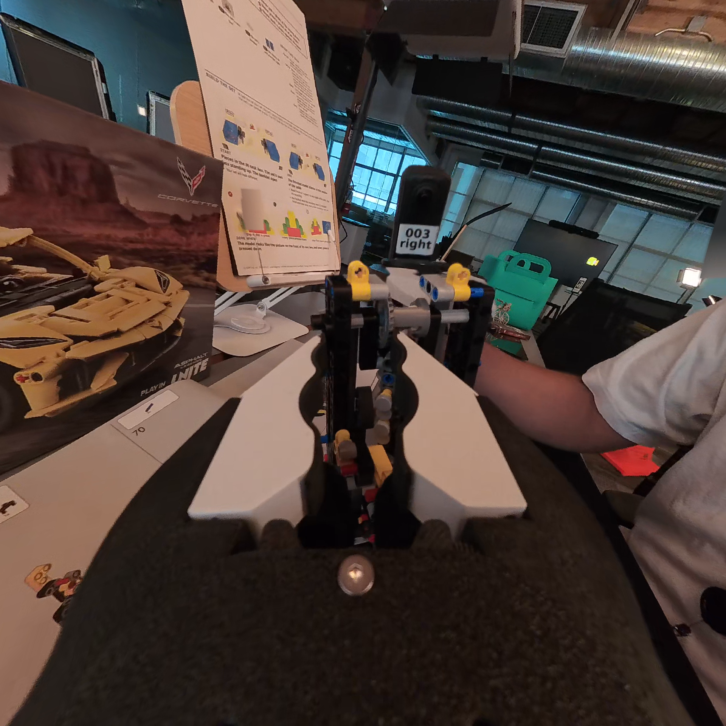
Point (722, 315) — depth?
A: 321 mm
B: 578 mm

A

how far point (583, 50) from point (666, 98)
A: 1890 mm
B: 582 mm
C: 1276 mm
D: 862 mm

D

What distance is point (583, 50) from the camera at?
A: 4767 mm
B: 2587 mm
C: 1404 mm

B

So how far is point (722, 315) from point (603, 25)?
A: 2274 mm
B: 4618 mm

B

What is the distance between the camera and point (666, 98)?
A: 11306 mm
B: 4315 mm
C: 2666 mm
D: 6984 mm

C

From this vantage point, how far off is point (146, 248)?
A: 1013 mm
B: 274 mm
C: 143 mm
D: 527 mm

B

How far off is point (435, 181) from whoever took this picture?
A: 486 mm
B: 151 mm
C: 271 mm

C

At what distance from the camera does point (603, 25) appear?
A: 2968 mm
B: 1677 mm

A

